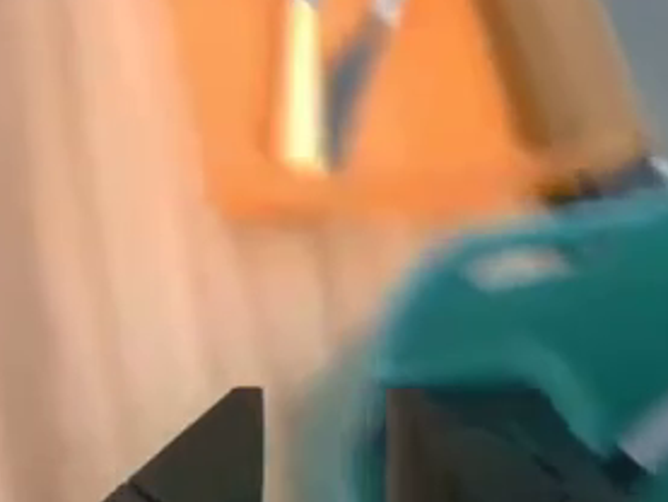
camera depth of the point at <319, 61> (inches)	15
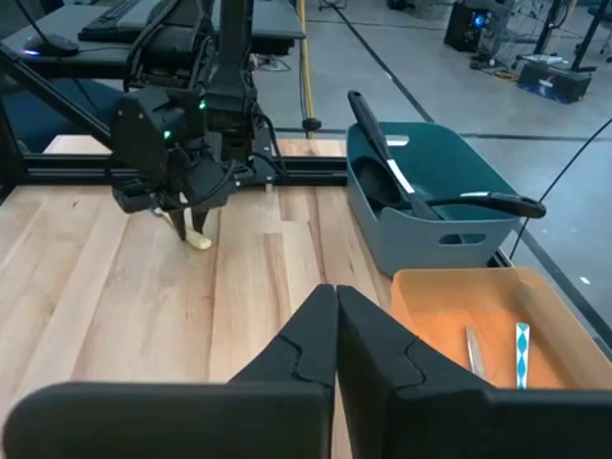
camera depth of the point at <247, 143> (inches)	26
